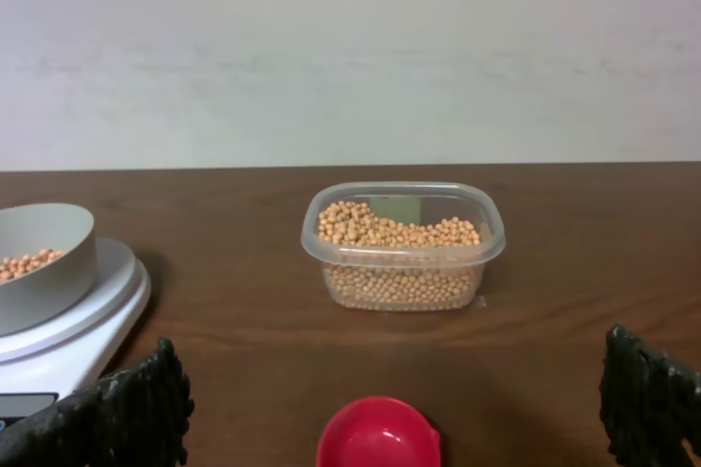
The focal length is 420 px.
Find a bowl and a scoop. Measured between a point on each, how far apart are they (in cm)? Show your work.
Bowl: at (14, 231), depth ~ 33.4 cm
Scoop: at (378, 435), depth ~ 23.5 cm
Gap in the image plane ~ 31.4 cm
Depth gap = 33.4 - 23.5 = 9.9 cm
Total distance = sqrt(gap in the image plane**2 + depth gap**2) = sqrt(31.4**2 + 9.9**2) = 32.9 cm
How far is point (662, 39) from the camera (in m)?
0.54
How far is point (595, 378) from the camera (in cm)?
29.2
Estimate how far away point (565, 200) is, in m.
0.52
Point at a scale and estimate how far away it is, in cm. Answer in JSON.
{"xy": [34, 363], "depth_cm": 27.8}
